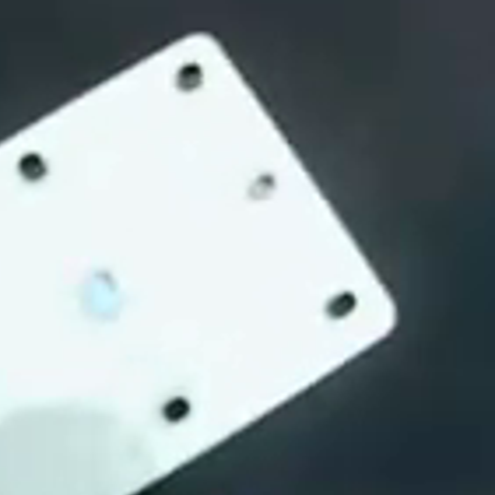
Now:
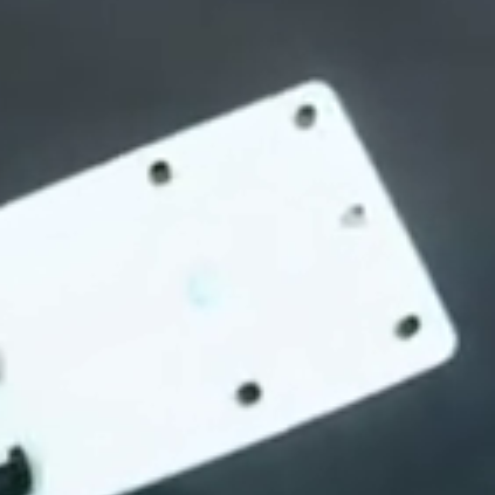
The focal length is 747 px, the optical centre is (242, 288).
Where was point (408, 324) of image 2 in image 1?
[342, 301]
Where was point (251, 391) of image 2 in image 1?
[178, 405]
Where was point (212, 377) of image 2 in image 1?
[133, 395]
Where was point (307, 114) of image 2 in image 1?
[190, 74]
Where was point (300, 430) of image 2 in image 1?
[240, 437]
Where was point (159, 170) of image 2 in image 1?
[31, 163]
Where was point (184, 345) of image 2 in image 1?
[94, 362]
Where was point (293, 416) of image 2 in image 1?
[229, 423]
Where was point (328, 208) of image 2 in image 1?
[232, 181]
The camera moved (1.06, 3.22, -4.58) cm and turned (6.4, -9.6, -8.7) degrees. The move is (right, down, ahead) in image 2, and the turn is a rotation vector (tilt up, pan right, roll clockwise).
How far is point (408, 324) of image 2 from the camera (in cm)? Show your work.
Match in image 1: (342, 301)
Lens distortion: small
Without the rotation = (342, 301) rotated by (-6.4, 9.6, 8.7) degrees = (465, 413)
Parallax in y = 413 - 324 = 89 px
Pixels from centre = 413 - 288 = 125 px
Depth = (focal length · move down - pixels from centre · move ahead) / parallax = (747 · 3.22 - 125 · (-4.58)) / 89 = (2405.34 - (-572.5)) / 89 = 2977.84 / 89 = 33.5 cm
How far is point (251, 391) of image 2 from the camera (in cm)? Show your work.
Match in image 1: (178, 405)
Lens distortion: small
Without the rotation = (178, 405) rotated by (-6.4, 9.6, 8.7) degrees = (279, 490)
Parallax in y = 490 - 391 = 99 px
Pixels from centre = 490 - 288 = 202 px
Depth = (focal length · move down - pixels from centre · move ahead) / parallax = (747 · 3.22 - 202 · (-4.58)) / 99 = (2405.34 - (-925.16)) / 99 = 3330.5 / 99 = 33.6 cm
